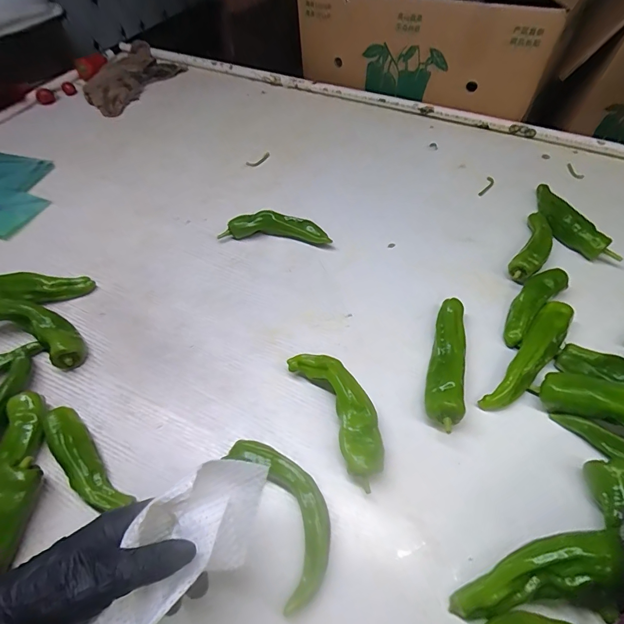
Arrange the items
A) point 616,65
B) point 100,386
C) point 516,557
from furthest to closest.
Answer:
point 616,65 > point 100,386 > point 516,557

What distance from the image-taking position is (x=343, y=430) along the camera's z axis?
37.7 cm

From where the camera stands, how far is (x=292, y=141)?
2.398 feet

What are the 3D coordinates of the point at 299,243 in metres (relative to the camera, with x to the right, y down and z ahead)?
(-0.019, -0.105, 0.586)

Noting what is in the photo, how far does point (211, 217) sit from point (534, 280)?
496 mm

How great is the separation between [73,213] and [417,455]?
0.735m

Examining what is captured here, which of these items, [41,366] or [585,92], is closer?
[41,366]

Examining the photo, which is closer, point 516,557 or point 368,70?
point 516,557

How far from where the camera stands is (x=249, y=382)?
46.1cm

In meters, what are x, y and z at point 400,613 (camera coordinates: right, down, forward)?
(0.075, 0.255, 0.323)

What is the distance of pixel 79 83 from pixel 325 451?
4.006 ft

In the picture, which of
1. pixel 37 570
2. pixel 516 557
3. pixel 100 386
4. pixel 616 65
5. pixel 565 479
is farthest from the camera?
pixel 616 65

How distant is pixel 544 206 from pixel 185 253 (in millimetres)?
553

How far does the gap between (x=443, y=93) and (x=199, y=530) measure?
82.1 cm

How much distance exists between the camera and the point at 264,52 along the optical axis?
3.293 ft

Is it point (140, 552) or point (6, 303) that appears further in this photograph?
point (6, 303)

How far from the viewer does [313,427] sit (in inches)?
16.72

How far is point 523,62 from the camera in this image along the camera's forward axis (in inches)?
25.49

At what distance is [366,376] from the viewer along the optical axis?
0.462 meters

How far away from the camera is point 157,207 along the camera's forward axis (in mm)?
717

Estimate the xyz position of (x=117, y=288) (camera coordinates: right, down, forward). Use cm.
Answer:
(-29.2, -3.6, 57.4)

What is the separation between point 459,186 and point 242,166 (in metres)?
0.398

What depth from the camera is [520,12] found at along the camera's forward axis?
60.0 cm
